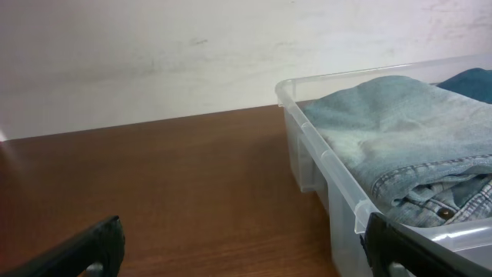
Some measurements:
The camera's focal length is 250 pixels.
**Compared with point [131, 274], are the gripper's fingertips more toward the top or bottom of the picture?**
top

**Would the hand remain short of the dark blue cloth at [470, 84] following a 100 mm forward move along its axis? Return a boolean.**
true

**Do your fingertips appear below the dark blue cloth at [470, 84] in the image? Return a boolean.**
true

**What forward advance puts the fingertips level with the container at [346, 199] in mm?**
51 mm

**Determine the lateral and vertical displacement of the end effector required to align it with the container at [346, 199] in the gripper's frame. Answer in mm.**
right 62 mm, down 29 mm

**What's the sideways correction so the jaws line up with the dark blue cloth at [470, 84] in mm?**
right 310 mm

